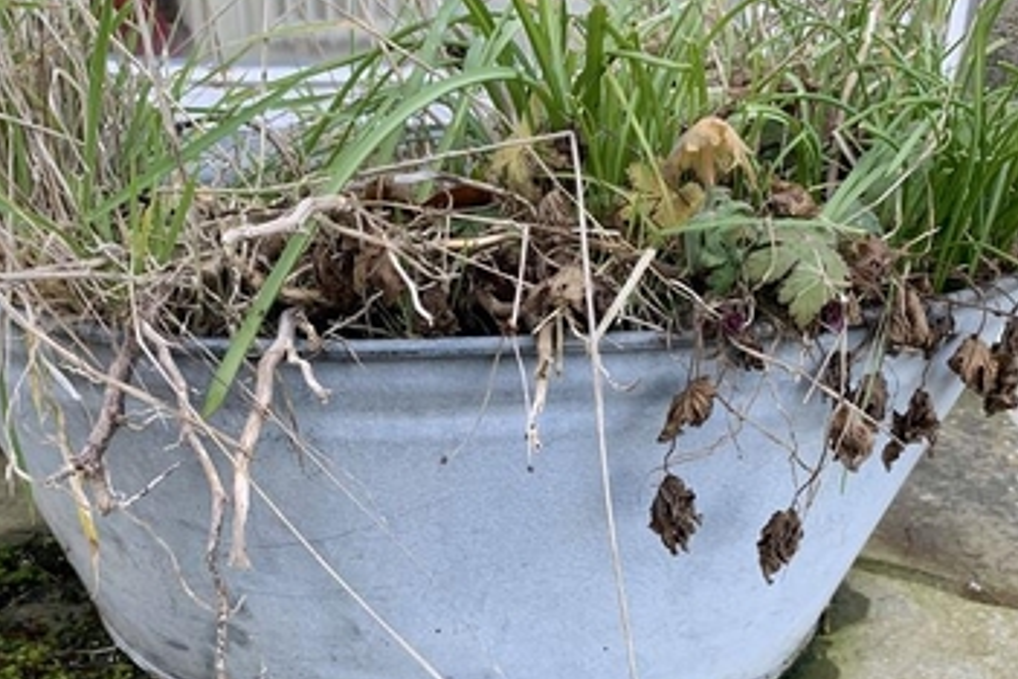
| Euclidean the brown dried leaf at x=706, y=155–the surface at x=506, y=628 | 12.0 inches |
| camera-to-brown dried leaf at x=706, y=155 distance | 39.8 inches |
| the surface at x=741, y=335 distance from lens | 40.4 inches |
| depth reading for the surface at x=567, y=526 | 43.8 inches |
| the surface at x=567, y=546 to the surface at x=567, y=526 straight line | 0.6 inches |
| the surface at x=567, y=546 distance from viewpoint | 44.1 inches |
